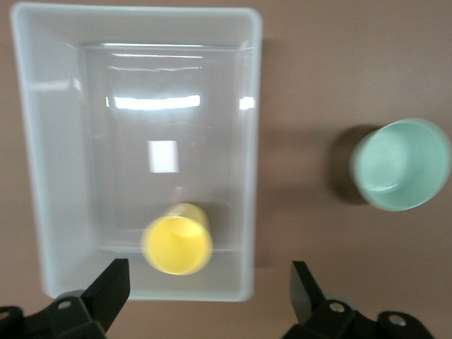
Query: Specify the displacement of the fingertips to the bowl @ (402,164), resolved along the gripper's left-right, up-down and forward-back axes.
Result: right 266 mm, then up 53 mm, then forward 242 mm
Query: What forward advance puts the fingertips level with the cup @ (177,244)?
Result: 201 mm
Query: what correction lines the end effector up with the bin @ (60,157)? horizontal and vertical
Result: left 197 mm, then up 66 mm
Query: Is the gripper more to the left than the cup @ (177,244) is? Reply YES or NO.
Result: NO
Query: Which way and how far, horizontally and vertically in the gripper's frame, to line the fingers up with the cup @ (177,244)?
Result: left 58 mm, then down 53 mm
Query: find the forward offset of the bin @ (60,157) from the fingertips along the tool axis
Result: 177 mm
